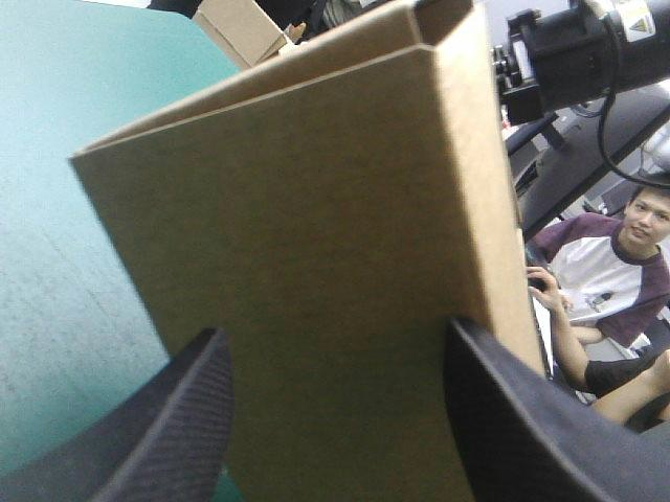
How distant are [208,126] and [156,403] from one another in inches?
2.39

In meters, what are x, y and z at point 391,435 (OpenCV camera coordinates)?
(0.016, 0.056, 0.139)

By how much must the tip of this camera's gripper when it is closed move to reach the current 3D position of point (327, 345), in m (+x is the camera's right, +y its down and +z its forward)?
(-0.003, -0.001, 0.013)

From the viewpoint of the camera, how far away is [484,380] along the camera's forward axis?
3.64 inches

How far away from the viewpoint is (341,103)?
10.5cm

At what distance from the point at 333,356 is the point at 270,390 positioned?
2.5 centimetres

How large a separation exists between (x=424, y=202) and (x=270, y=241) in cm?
3.9

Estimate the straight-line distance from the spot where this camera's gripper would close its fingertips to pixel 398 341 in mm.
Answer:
16

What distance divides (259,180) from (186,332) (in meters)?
0.055

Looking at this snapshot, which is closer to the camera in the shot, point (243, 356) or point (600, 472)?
point (600, 472)

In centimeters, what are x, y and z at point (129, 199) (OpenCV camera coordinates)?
(-5.2, -0.7, 13.4)

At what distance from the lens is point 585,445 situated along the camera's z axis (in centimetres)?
6.9

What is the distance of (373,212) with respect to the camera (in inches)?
4.47

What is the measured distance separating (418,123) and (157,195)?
0.068m

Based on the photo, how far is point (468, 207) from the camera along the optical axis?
0.353 ft

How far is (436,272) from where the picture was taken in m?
0.115

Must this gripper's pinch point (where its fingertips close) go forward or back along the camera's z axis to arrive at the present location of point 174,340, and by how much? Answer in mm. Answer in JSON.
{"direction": "forward", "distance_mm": 30}

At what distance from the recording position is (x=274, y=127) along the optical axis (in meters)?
0.111

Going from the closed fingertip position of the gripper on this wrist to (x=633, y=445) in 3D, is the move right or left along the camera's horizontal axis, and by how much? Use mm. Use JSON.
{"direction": "right", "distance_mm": 38}

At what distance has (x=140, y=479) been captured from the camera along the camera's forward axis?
0.068 metres

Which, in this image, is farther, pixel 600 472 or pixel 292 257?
pixel 292 257

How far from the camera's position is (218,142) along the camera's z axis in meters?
0.118

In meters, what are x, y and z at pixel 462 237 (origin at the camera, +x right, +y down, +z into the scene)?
(0.028, 0.003, 0.110)

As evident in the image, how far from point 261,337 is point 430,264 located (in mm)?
52
